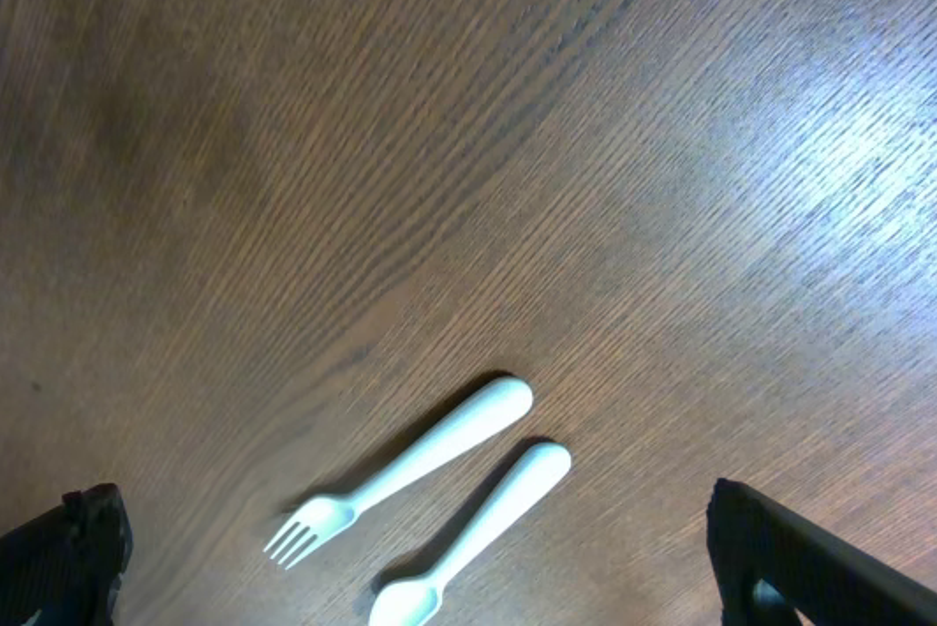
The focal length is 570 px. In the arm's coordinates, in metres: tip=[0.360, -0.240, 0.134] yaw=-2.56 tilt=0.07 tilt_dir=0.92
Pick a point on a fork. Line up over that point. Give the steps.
Fork: at (497, 406)
Where the gripper would land: (428, 238)
Error right in the picture: about 0.032 m
Error up in the picture: about -0.074 m
Picture right, in the arm's axes = (cos(yaw), sin(yaw)) = (cos(-2.56), sin(-2.56)) = (-0.836, -0.549)
Picture up, in the arm's axes = (-sin(yaw), cos(yaw)) = (0.549, -0.836)
Move = error right * picture right + error up * picture up = 0.032 * (-0.836, -0.549) + (-0.074) * (0.549, -0.836) = (-0.067, 0.044) m
Goal = tip + move = (0.360, -0.240) + (-0.067, 0.044) = (0.293, -0.196) m
Length of the move = sqrt((-0.067)^2 + 0.044^2) = 0.080 m
Lined up to begin with (within 0.02 m)? 0.080 >= 0.02, so no
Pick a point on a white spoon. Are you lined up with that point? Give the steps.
White spoon: at (539, 464)
Where the gripper would land: (428, 238)
Error right in the picture: about 0.054 m
Error up in the picture: about -0.106 m
Picture right, in the arm's axes = (cos(yaw), sin(yaw)) = (cos(-2.56), sin(-2.56)) = (-0.836, -0.549)
Picture up, in the arm's axes = (-sin(yaw), cos(yaw)) = (0.549, -0.836)
Move = error right * picture right + error up * picture up = 0.054 * (-0.836, -0.549) + (-0.106) * (0.549, -0.836) = (-0.103, 0.059) m
Goal = tip + move = (0.360, -0.240) + (-0.103, 0.059) = (0.257, -0.181) m
Length of the move = sqrt((-0.103)^2 + 0.059^2) = 0.119 m
Lined up (within 0.02 m)? 0.119 >= 0.02, so no
